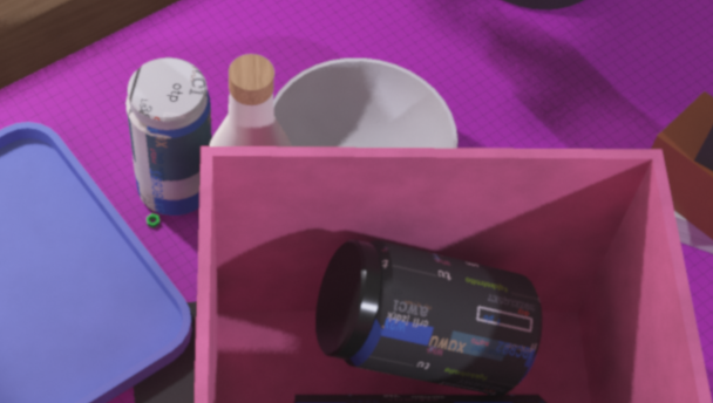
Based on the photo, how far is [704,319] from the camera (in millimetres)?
1034

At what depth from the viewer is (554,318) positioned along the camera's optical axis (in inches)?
40.14

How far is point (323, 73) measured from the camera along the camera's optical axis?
107.1cm

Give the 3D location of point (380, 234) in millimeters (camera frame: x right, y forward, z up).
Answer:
(17, 910, -24)

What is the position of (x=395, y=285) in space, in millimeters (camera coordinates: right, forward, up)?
(26, 846, -55)

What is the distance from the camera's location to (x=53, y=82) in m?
1.110

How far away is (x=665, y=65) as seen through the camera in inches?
46.09

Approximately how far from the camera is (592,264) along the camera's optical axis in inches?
37.75

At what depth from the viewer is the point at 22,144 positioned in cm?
106.9

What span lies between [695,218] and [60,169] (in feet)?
1.705

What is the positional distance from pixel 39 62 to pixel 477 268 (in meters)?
0.595

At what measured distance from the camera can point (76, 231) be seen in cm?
102.8

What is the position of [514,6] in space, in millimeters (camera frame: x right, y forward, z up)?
(146, 1195, 181)

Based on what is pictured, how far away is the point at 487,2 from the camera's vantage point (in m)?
1.195
